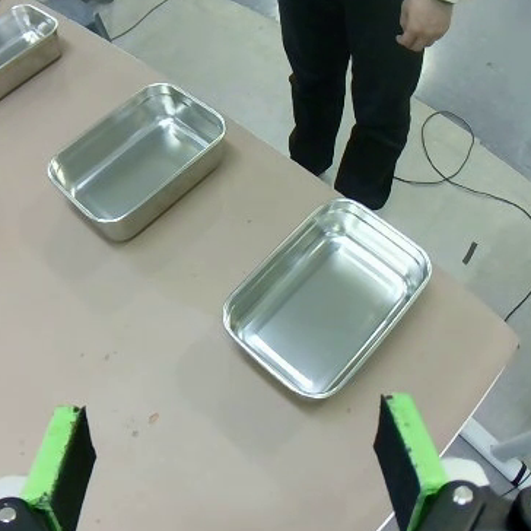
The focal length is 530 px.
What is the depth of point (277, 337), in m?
0.511
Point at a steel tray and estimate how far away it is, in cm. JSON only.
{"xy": [337, 286], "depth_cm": 53.0}
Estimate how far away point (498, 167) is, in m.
1.650
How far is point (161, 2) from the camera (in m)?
2.252
